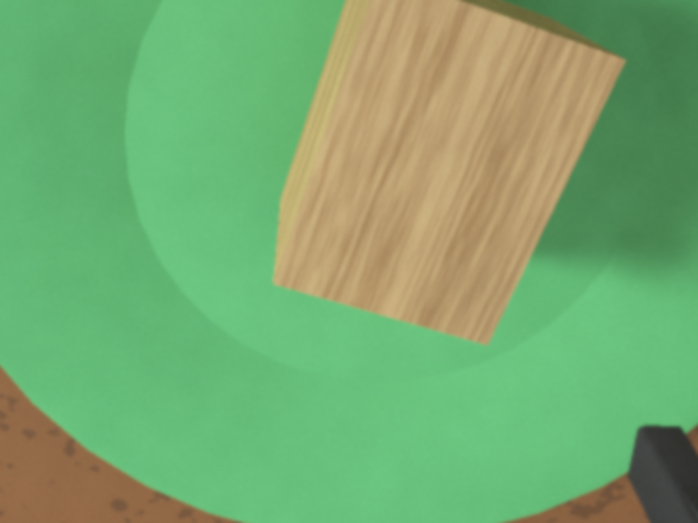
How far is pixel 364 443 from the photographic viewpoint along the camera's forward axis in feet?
0.865

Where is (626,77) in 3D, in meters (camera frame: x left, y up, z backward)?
(-0.076, 0.050, -0.222)

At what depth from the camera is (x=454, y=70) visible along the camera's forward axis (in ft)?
0.536

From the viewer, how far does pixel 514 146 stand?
171 millimetres

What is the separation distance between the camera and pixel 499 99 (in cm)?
16.6

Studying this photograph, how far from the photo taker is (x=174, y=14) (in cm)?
21.0

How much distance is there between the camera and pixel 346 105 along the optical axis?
0.543ft

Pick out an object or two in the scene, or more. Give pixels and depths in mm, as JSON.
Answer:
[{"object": "plate", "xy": [189, 77], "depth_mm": 217}, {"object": "block", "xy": [435, 150], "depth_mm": 170}]

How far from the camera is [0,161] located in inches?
8.47

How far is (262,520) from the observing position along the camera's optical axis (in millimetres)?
266

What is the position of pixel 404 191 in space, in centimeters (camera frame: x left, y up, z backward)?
(-1.2, 1.5, -17.4)
